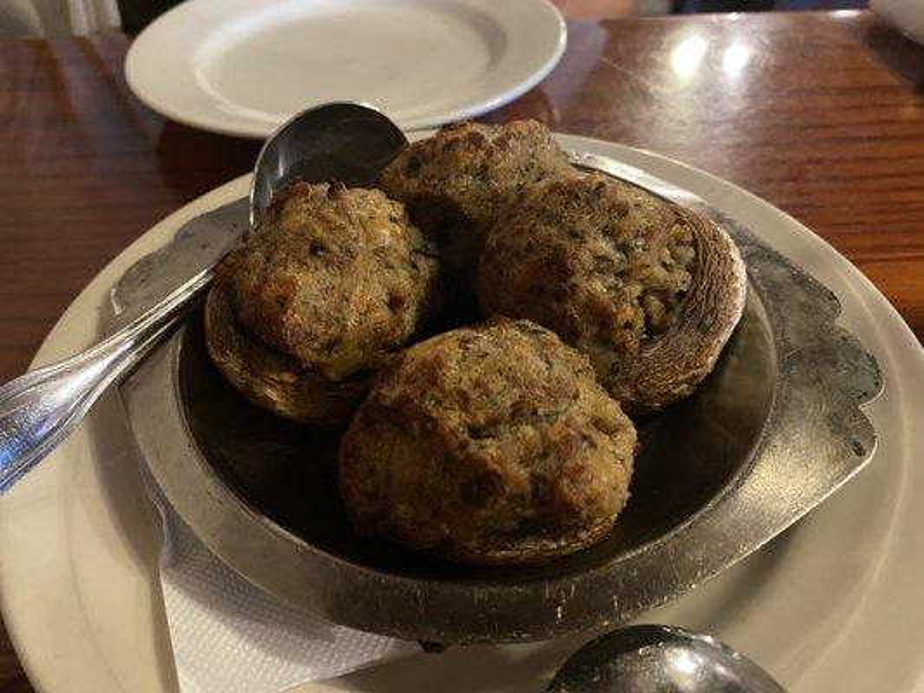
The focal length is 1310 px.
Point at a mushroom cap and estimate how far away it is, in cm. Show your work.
Pixel: (489, 447)
Opposite edges: (340, 454), (635, 440)
Size in pixels = √((635 − 340)² + (454 − 440)²) = 295 px
Physical size ≈ 5.7 cm
Distance from the camera = focal length × physical size ÷ size in pixels = 1310 × 5.7 ÷ 295 = 25.3 cm
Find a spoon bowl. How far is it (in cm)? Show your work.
Pixel: (325, 151)
Opposite edges: (252, 182), (396, 125)
Size in pixels = √((396 − 252)² + (182 − 125)²) = 155 px
Physical size ≈ 4.4 cm
Distance from the camera = focal length × physical size ÷ size in pixels = 1310 × 4.4 ÷ 155 = 37.2 cm
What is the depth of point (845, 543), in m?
0.279
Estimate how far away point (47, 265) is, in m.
0.383
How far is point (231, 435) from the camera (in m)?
0.292
